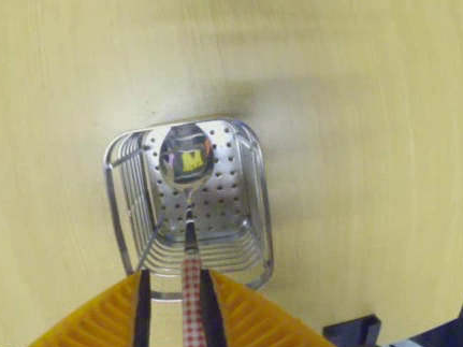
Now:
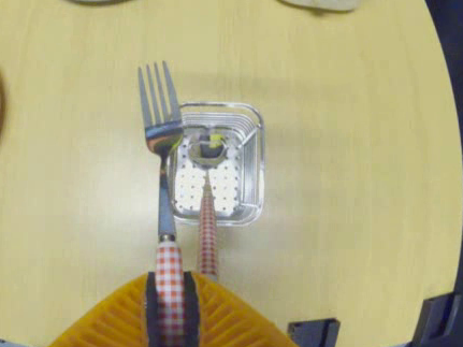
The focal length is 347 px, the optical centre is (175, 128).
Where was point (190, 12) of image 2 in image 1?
out of view
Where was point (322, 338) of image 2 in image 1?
[362, 339]
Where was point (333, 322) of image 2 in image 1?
[373, 322]
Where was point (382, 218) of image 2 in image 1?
[424, 195]
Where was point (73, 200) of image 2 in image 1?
[43, 232]
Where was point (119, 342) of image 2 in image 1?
on the gripper
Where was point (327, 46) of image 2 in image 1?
out of view
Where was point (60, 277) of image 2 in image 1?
[60, 313]
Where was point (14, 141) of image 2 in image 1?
out of view
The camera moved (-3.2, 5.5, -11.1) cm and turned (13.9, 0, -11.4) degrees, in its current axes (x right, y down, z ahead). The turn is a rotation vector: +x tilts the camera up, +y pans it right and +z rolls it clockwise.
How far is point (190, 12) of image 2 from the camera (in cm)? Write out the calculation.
Same point in image 1: out of view, so can't triangulate
Estimated depth ≈ 40.7 cm
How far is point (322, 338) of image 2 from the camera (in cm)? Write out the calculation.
Same point in image 1: (362, 339)
Lens distortion: too large to triangulate
Estimated depth ≈ 29.1 cm
